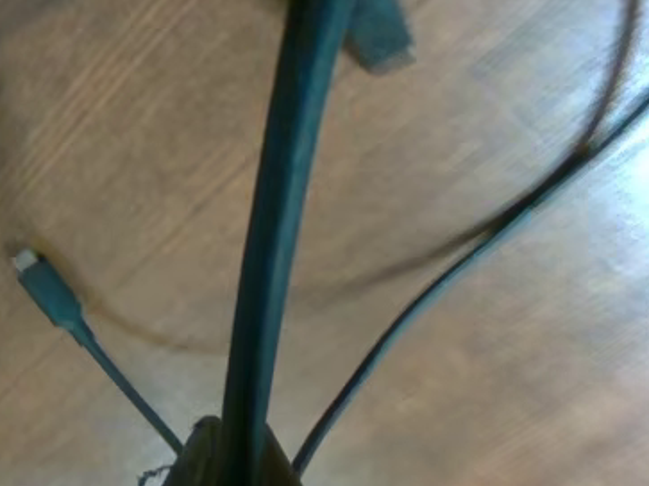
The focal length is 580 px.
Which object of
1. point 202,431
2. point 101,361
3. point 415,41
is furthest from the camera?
point 101,361

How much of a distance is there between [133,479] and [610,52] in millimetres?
237

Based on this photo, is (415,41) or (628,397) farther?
(628,397)

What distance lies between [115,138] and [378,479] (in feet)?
0.56

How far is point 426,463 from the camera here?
9.43 inches

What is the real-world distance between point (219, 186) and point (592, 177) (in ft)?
0.38

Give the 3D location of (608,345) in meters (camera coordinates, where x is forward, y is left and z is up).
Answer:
(0.215, -0.096, -0.035)

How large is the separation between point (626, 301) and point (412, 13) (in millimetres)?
119

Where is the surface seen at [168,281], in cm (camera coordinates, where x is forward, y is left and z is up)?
(20.2, 5.6, -1.4)

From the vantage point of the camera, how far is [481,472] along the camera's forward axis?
241 millimetres

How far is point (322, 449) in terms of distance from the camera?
0.775 ft

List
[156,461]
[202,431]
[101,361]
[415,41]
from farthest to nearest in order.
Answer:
[156,461], [101,361], [415,41], [202,431]

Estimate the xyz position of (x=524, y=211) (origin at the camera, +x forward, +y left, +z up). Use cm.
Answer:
(19.3, -6.2, 1.0)

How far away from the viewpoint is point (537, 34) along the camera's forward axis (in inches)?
6.70

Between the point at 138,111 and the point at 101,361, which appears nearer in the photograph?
the point at 138,111

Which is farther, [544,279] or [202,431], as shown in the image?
[544,279]

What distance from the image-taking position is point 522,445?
0.771 feet

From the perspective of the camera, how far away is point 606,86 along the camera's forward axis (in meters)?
0.18

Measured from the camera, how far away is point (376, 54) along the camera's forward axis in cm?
16.9

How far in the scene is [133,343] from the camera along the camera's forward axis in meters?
0.21

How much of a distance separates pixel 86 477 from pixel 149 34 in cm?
19.2

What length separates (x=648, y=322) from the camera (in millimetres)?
211

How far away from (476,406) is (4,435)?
7.69 inches
